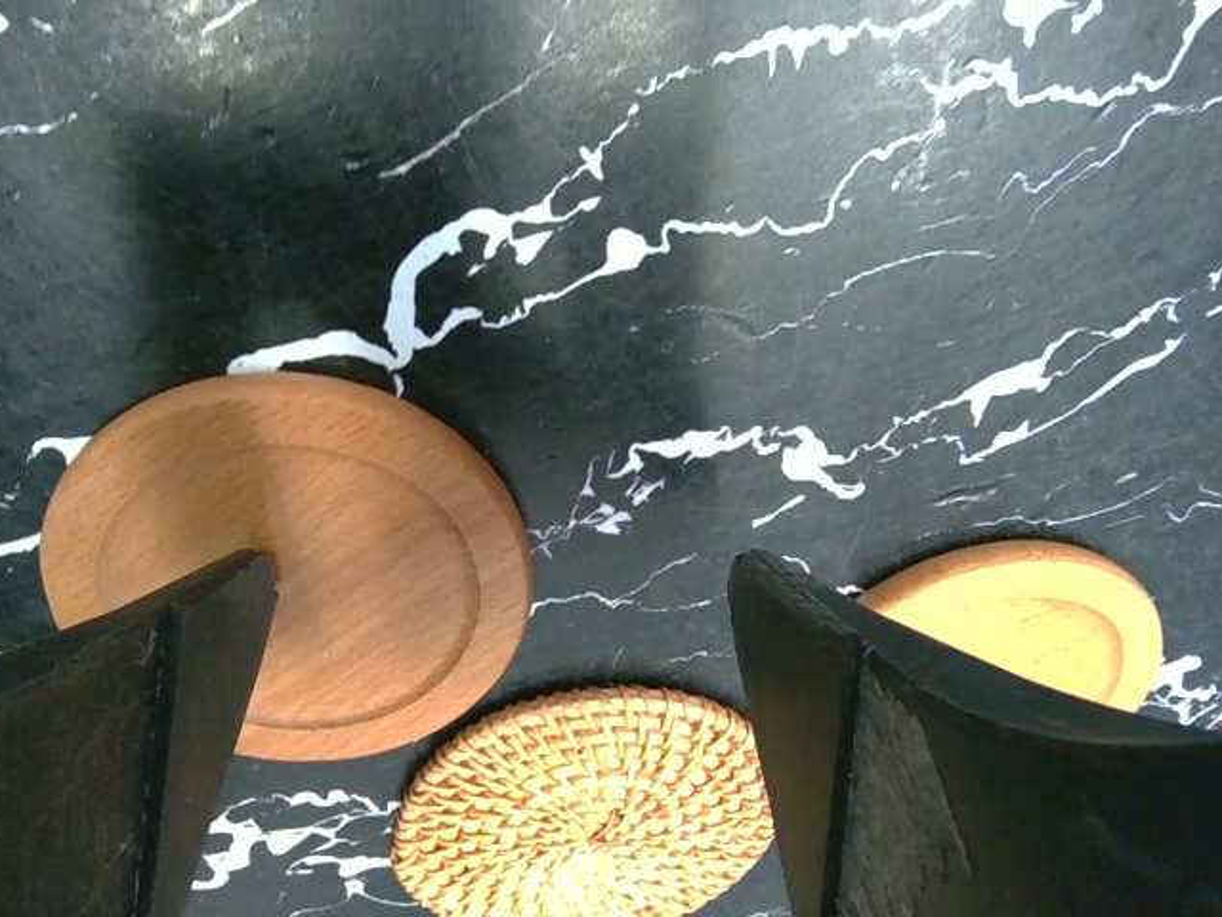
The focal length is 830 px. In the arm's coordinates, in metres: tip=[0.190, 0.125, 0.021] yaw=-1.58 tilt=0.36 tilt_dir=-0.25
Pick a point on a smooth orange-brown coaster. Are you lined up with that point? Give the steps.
Smooth orange-brown coaster: at (291, 467)
Going straight down, the gripper lands at: (492, 546)
Gap right in the image ≈ -0.035 m
Gap up in the image ≈ 0.019 m
Image right, in the arm's axes = (cos(yaw), sin(yaw)) = (cos(-1.58), sin(-1.58)) = (-0.009, -1.000)
Image up, in the arm's axes = (-sin(yaw), cos(yaw)) = (1.000, -0.009)
Move = gap right × image right + gap up × image up = -0.035 × (-0.009, -1.000) + 0.019 × (1.000, -0.009) = (0.019, 0.035) m
Goal = tip + move = (0.190, 0.125) + (0.019, 0.035) = (0.209, 0.160) m
Length of the move = √(0.019² + 0.035²) = 0.040 m
Lined up (within 0.02 m)? 0.040 ≥ 0.02, so no
